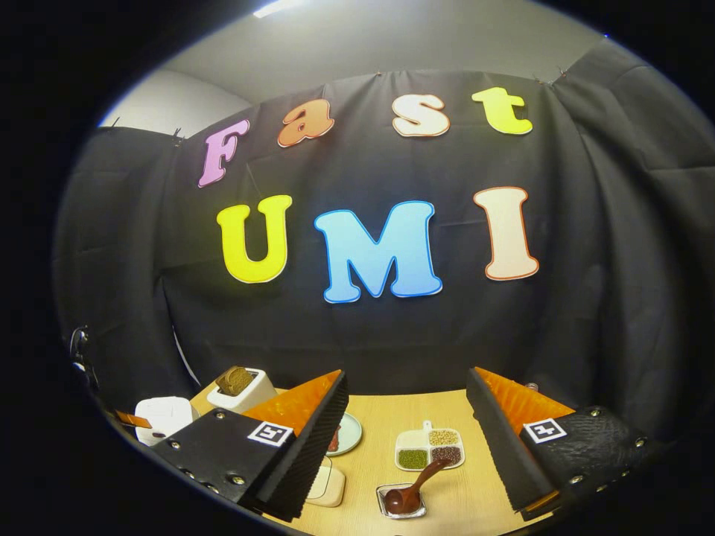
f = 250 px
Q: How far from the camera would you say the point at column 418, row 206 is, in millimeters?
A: 615
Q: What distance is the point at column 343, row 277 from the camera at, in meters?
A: 0.674
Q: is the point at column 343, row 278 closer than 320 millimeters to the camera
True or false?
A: False.
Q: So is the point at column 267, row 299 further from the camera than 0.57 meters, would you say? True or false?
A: True.
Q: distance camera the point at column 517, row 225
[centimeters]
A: 54.2
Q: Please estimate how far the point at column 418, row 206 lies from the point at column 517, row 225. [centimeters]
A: 28.7
